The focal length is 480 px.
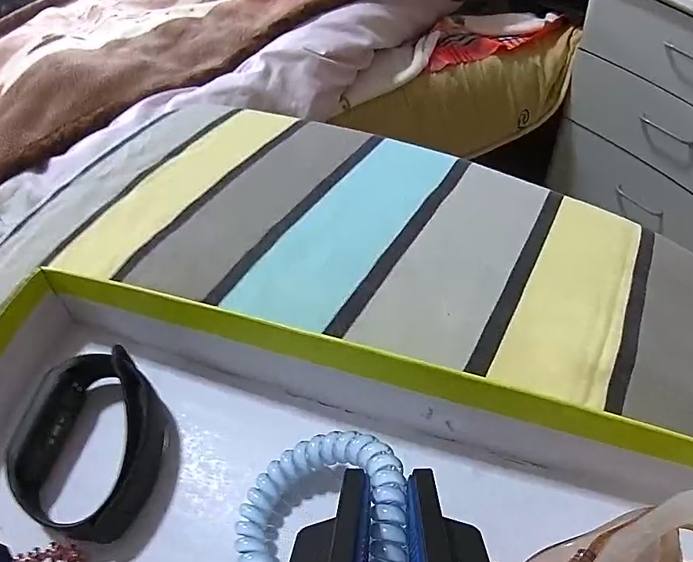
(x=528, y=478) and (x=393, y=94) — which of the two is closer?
(x=528, y=478)

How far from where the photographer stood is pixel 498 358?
0.542 ft

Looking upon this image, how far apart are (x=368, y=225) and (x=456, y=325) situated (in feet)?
0.216

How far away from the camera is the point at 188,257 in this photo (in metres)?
0.209

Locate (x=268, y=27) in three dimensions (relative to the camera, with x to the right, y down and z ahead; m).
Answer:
(-0.099, -0.316, 0.533)

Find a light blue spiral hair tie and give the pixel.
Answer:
[309, 466]

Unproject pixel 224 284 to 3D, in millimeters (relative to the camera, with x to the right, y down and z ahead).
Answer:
(-50, 1, 196)

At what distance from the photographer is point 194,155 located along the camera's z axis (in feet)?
0.887

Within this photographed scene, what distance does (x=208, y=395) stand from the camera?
15.5cm

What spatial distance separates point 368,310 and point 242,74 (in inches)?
14.55

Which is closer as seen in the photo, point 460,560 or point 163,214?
point 460,560

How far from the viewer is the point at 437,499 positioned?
0.097m

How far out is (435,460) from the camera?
13.5 cm

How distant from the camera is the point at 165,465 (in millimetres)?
139

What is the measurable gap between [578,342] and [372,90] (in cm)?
50.1

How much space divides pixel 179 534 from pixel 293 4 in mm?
641

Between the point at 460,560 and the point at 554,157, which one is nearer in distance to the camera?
the point at 460,560

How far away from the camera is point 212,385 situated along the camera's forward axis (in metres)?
0.158
